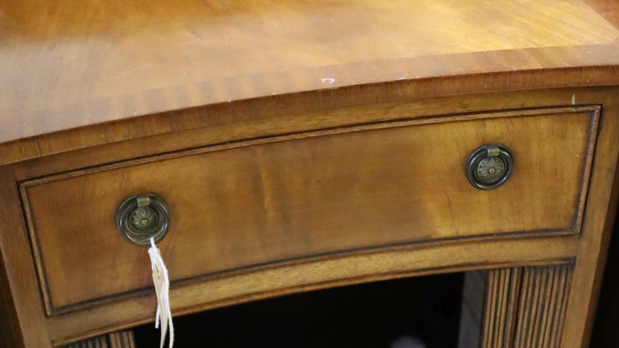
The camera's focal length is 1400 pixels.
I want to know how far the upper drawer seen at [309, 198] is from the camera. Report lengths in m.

That's 1.092 metres.

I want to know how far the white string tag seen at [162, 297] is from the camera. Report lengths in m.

That's 1.086 metres.

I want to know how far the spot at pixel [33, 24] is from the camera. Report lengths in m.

That's 1.121 metres.

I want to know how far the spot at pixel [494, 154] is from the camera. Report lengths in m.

That's 1.096 metres.

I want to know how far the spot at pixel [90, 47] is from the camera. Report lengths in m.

That's 1.086 metres.

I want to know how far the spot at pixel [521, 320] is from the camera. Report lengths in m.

That's 1.201 metres.

